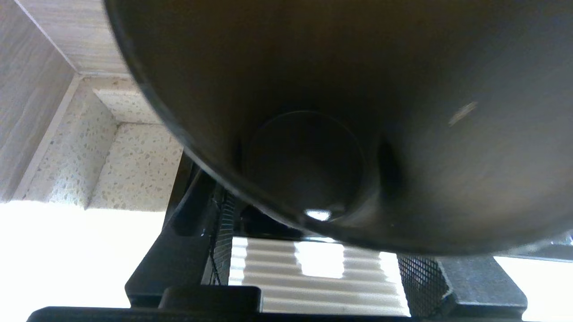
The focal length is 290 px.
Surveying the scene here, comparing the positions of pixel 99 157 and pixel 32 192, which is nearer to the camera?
pixel 32 192

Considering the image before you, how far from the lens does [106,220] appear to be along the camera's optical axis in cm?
21.0

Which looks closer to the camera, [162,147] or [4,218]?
[4,218]

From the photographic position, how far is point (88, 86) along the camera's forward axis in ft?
0.700

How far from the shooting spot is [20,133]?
175 millimetres

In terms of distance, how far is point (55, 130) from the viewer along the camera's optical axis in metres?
0.194

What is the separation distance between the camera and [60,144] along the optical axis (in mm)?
192

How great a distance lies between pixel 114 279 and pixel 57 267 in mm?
35

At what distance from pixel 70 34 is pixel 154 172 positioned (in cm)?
10.8

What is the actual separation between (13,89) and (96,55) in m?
0.054

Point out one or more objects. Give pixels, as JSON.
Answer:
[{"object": "white panel", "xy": [314, 285]}]

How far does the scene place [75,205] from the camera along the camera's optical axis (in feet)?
0.659

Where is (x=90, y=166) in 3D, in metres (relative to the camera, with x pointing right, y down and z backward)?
(-0.148, 0.001, -0.215)

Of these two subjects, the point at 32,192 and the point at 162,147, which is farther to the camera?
the point at 162,147

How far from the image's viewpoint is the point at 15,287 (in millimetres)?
162

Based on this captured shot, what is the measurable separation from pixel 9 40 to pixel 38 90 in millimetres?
31

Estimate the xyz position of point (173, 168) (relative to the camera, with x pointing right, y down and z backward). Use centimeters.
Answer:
(-9.2, 0.3, -23.2)

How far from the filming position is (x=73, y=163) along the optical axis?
0.654 feet
